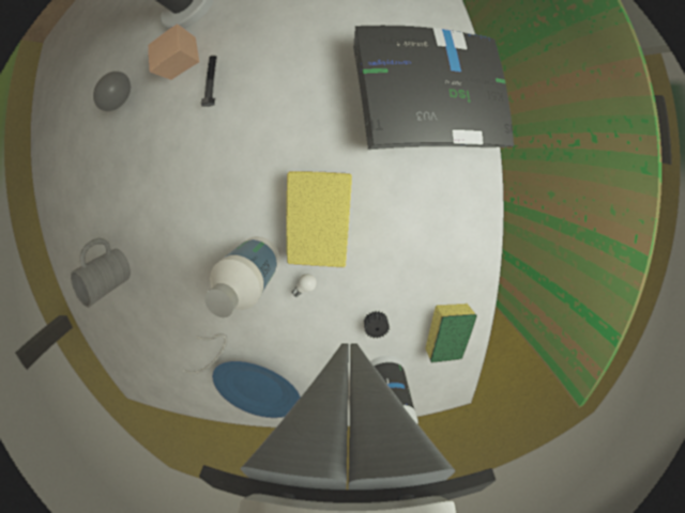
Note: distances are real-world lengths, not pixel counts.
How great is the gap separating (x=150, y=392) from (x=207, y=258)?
21.62 inches

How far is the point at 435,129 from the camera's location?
201 mm

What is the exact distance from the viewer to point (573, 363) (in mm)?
338

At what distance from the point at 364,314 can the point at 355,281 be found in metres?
0.055

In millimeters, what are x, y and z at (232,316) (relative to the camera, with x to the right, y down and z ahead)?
(-172, 95, 343)

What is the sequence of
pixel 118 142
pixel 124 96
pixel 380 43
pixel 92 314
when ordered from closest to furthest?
1. pixel 380 43
2. pixel 124 96
3. pixel 118 142
4. pixel 92 314

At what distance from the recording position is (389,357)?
361mm

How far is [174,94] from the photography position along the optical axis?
0.224 m

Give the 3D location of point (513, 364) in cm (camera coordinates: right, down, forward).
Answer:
(122.8, 78.1, 130.8)

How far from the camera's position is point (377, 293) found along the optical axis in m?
0.325

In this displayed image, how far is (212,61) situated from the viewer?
201mm

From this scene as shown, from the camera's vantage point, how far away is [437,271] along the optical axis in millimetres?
313

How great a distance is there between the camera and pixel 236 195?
278 mm

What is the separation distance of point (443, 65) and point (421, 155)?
112mm

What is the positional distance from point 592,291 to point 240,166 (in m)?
0.663

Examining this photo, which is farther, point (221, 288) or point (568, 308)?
point (568, 308)

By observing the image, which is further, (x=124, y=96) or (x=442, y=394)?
(x=442, y=394)

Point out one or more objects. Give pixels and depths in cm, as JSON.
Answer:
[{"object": "bolt", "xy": [210, 82], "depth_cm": 21.2}, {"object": "bulb", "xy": [304, 284], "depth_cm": 29.6}, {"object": "box", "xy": [430, 88], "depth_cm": 18.6}, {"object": "plate", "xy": [255, 389], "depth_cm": 40.0}, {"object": "gear", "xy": [376, 324], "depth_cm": 31.7}, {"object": "sponge", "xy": [318, 218], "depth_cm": 25.0}]
